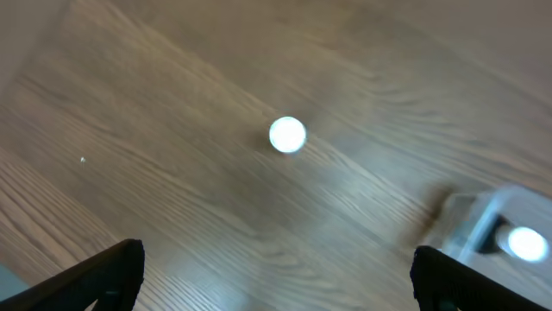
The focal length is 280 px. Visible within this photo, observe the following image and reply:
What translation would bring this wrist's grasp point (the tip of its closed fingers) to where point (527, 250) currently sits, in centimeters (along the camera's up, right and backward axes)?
(-5.7, 24.3, -17.3)

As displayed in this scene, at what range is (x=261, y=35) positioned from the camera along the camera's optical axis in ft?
1.368

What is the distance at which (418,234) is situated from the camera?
38.7 centimetres

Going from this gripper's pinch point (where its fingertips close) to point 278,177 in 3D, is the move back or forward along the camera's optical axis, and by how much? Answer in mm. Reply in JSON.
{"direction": "forward", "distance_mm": 308}

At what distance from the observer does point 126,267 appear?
0.086m

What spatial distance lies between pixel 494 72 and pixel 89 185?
24.24 inches

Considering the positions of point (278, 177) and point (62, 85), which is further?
point (62, 85)

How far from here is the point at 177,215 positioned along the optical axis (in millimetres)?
410

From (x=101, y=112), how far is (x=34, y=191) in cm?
15.9

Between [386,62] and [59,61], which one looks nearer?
[386,62]

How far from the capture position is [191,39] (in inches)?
16.69

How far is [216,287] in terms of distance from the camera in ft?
1.313

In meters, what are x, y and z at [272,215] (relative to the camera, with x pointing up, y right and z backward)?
(-0.085, -0.007, -0.401)

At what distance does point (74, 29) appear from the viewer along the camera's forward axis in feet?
1.435

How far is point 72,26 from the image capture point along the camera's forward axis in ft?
1.437

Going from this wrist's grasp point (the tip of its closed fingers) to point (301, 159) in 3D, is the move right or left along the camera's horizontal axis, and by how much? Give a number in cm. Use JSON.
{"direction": "right", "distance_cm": 3.6}

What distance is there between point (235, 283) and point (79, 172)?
0.946ft

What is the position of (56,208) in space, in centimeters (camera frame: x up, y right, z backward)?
(-8.0, -33.6, -42.2)

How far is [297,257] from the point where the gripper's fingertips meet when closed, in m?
0.321

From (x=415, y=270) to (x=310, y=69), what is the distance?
1.168 feet

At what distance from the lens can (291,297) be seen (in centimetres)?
39.3

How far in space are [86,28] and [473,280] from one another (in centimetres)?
55.7

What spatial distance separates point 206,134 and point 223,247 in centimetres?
16.6

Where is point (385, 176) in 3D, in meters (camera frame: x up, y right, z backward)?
(-0.029, 0.153, -0.394)

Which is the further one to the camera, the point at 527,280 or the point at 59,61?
the point at 59,61
